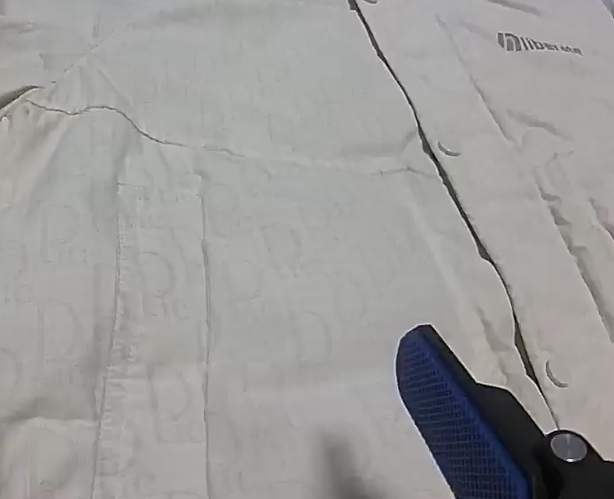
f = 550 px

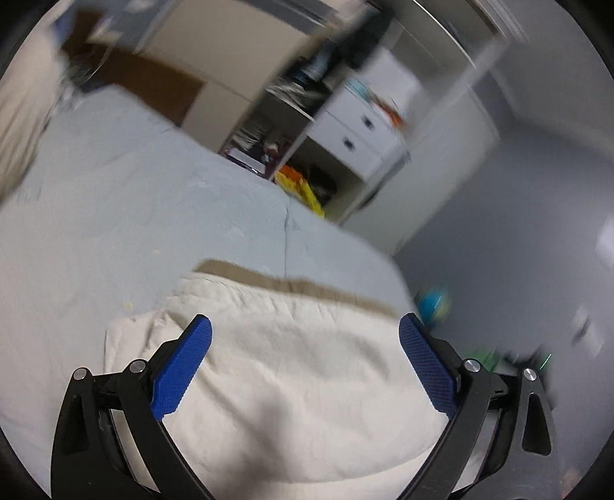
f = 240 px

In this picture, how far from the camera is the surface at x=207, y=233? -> 17.8 in
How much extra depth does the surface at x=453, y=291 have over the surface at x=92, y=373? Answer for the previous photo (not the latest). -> 3.1 in
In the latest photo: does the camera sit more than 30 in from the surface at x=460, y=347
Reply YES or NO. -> YES
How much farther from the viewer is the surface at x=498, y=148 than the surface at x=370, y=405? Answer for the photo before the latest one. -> 5.5 in
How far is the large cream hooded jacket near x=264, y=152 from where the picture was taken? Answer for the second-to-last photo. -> 11.0 in
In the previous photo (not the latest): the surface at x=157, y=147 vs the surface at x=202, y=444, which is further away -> the surface at x=157, y=147
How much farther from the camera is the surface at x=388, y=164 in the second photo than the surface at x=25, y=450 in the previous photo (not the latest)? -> 49.9 in
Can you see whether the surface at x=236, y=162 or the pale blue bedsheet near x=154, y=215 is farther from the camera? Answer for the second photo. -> the surface at x=236, y=162
